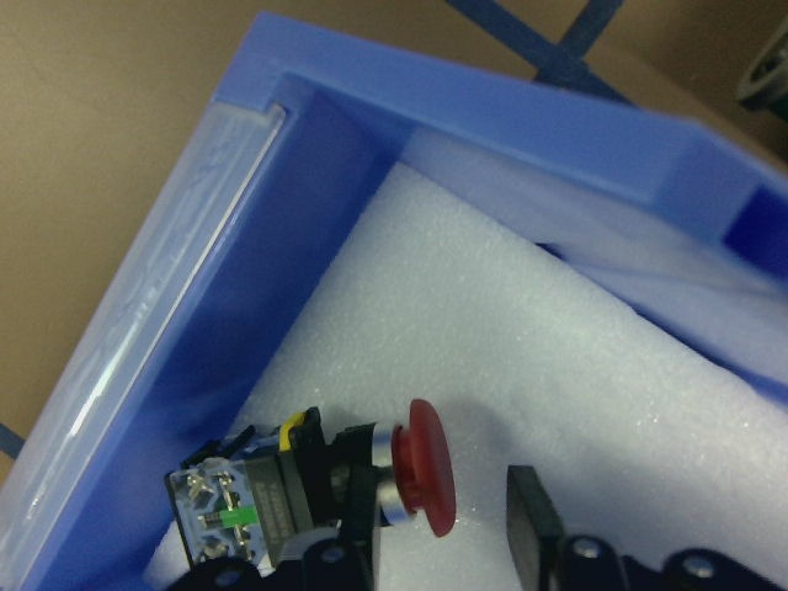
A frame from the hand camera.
**Question:** Along the direction of approach, how far does the white foam sheet located at (658, 454) lie ahead of the tips?
(1) 0.024 meters (2) 0.047 meters
**Answer:** 1

**Question:** Do we move right or left to line up with the white foam sheet located at (658, 454)?
(1) left (2) right
**Answer:** 2

